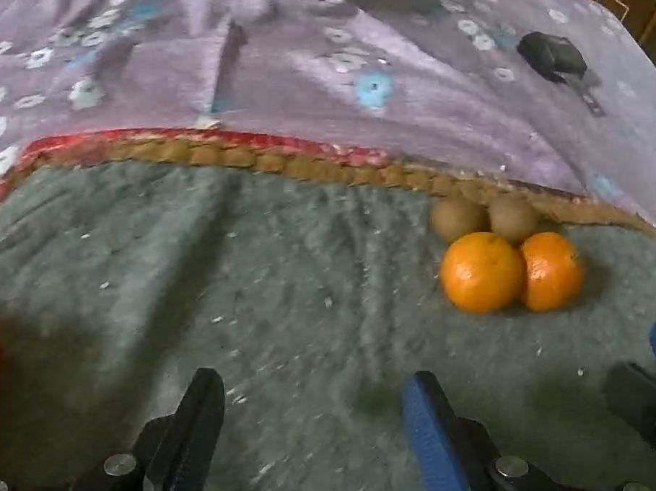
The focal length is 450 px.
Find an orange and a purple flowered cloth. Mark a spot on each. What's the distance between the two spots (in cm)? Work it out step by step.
Orange: pixel (484, 272), depth ≈ 16.6 cm
Purple flowered cloth: pixel (396, 54), depth ≈ 26.7 cm
Difference across the image ≈ 14.7 cm
Depth difference = 26.7 - 16.6 = 10.1 cm
Straight-line distance = sqrt(difference across the image^2 + depth difference^2) = sqrt(14.7^2 + 10.1^2) = 17.8 cm
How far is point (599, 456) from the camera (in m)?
0.156
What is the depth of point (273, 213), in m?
0.191
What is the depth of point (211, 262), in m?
0.177
